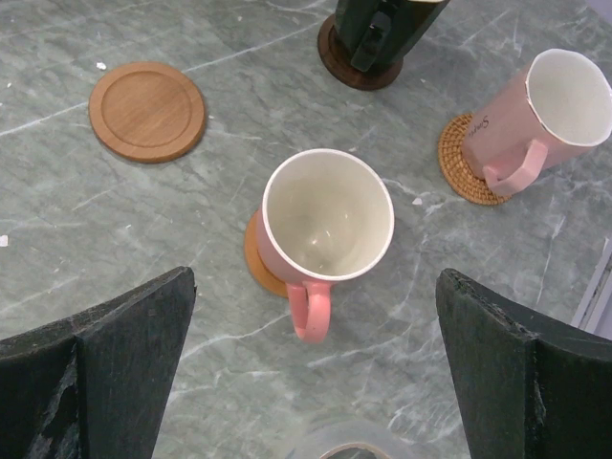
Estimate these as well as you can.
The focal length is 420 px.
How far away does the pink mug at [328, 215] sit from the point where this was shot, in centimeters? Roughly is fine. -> 33
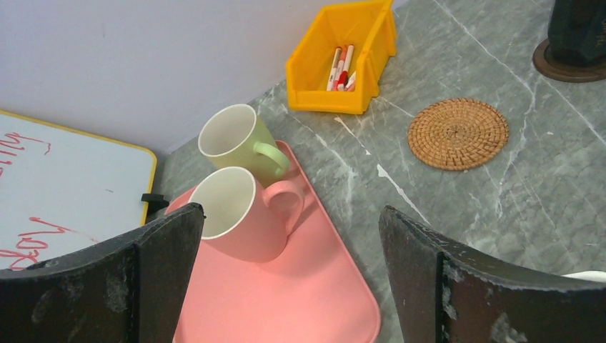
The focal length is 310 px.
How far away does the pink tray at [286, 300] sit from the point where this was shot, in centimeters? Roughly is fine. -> 33
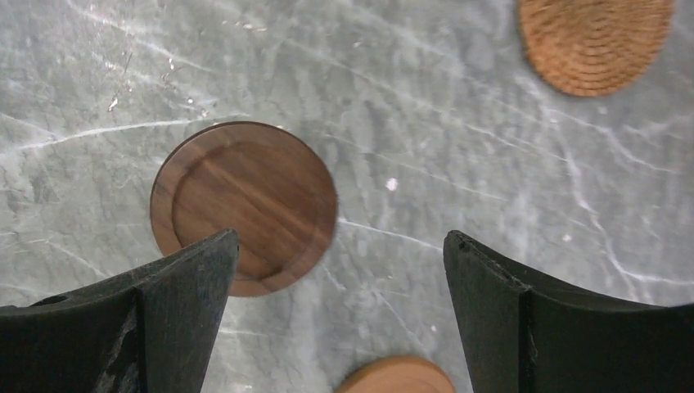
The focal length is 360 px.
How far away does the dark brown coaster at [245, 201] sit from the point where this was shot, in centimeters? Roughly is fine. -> 18
